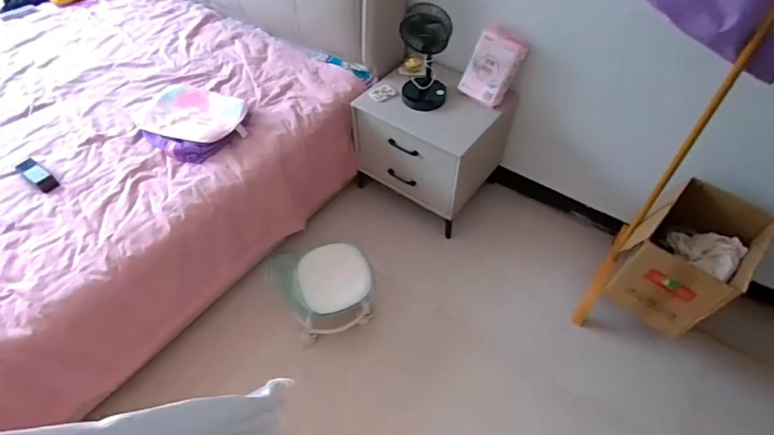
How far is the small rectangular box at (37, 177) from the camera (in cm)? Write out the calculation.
Edges: (20, 163), (55, 188)
True span ≈ 13.3 cm
Span in pixels = √((55 - 20)² + (188 - 163)²) = 43 px
Focal length ≈ 420 px
Depth = focal length × true span / span in pixels = 420 × 13.3 / 43 = 129.9 cm
